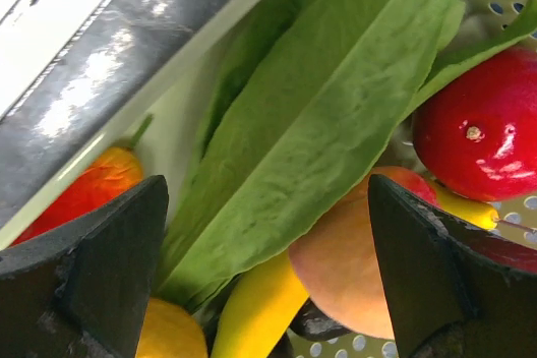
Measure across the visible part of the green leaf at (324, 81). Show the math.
Actual size ≈ 6.1 cm
Edges: (274, 47), (392, 129)
Apparent size = √((392 - 274)² + (129 - 47)²) = 144 px
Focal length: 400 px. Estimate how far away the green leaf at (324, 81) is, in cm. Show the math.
Distance from the camera = focal length × actual size / apparent size = 400 × 6.1 / 144 = 16.9 cm
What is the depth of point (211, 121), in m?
0.205
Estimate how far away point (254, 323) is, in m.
0.197
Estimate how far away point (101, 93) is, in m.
0.203
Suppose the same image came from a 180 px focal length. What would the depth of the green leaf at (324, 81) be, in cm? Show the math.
Distance from the camera = focal length × actual size / apparent size = 180 × 6.1 / 144 = 7.6 cm
